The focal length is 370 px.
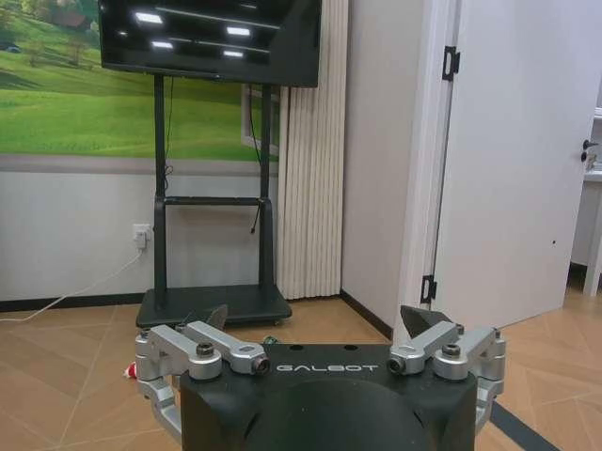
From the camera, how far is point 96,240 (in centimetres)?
181.2

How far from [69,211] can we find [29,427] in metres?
1.02

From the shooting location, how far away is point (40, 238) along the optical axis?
1.74 metres

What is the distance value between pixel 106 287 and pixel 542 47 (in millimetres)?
2356

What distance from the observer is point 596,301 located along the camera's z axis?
2.21 metres

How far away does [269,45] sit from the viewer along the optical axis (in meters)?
1.66

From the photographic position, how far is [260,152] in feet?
6.49

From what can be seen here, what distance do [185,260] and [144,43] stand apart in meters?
1.05

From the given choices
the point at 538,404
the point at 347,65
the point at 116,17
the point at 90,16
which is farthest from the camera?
the point at 347,65

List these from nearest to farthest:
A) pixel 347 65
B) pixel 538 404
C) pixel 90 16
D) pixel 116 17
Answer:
pixel 538 404
pixel 116 17
pixel 90 16
pixel 347 65

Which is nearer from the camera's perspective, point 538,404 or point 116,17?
point 538,404

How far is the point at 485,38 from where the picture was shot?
1424 mm

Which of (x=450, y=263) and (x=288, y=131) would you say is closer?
(x=450, y=263)

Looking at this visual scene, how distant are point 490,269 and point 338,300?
81.0 cm

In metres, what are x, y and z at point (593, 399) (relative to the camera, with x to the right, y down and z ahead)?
(1.024, 0.596, 1.254)

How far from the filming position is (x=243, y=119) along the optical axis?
6.296 ft

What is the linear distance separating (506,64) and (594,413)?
4.366ft

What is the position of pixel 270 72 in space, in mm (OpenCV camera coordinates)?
(-121, -714, 1678)

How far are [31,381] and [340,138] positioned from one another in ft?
5.50

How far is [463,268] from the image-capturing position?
1.57 metres

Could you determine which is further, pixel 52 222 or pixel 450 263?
pixel 52 222

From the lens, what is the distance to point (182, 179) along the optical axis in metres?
1.89

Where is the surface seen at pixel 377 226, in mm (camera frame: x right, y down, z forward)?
(382, -4, 1735)
